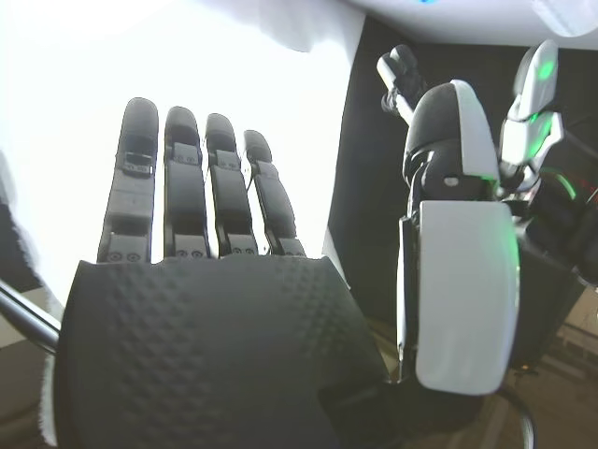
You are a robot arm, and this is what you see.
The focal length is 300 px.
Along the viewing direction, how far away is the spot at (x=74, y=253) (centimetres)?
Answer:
It's about 39.4 centimeters away.
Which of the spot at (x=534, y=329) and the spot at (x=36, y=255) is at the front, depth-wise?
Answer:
Pretty sure it's the spot at (x=36, y=255).
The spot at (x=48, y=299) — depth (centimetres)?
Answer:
I'd say 38.5 centimeters.
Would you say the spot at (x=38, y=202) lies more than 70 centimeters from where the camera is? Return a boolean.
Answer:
False
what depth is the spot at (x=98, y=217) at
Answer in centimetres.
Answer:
The depth is 39.5 centimeters.
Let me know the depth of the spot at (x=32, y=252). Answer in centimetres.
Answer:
Approximately 36.0 centimeters.
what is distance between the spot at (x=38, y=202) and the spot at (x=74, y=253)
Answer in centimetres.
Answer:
It comes to 8.1 centimeters.
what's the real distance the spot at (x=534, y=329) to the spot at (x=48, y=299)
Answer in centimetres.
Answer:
That's roughly 118.5 centimeters.
